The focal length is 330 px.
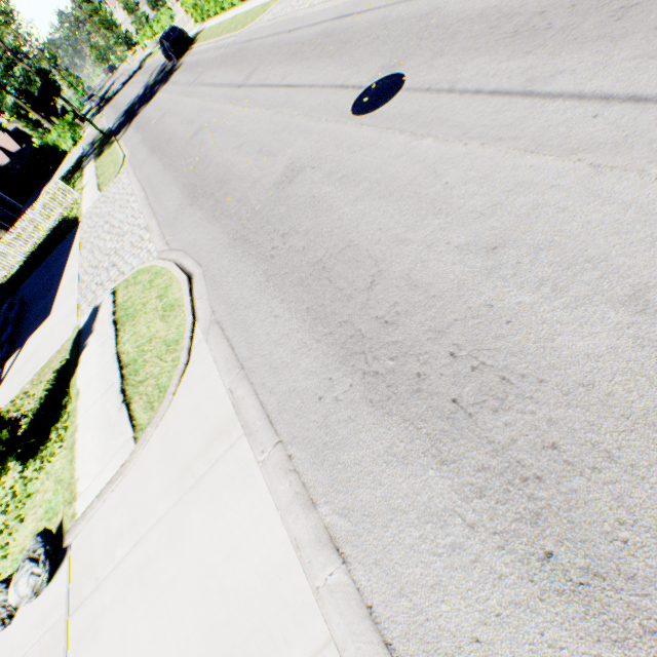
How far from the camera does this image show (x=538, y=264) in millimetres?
3111

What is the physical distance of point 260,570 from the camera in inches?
122

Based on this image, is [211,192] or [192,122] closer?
[211,192]

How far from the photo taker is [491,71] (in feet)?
16.0

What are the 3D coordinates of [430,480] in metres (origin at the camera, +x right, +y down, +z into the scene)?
(0.84, 1.26, 2.72)

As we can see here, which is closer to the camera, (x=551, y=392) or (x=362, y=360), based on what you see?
(x=551, y=392)

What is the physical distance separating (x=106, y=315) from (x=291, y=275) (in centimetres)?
575

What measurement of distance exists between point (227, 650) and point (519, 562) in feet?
8.56

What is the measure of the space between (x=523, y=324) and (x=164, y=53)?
1416 inches

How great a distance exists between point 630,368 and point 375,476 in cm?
214

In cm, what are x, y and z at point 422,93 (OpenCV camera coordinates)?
(158, -396, 554)

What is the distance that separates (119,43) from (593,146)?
4042 inches

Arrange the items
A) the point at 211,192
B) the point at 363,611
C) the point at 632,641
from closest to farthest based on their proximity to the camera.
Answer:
the point at 632,641 < the point at 363,611 < the point at 211,192

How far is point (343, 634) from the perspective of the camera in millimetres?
2527

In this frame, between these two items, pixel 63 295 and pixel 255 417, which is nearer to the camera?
pixel 255 417

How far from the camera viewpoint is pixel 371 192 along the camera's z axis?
16.4ft

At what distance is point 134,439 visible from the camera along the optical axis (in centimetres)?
501

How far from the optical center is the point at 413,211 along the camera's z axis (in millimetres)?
4320

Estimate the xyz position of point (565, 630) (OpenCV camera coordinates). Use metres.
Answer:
(1.42, 1.81, 1.97)

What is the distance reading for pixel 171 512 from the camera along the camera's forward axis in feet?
13.1

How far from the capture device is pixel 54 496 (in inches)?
222

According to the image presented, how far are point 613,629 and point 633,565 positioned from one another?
14.7 inches

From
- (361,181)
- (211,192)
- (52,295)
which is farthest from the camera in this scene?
(52,295)
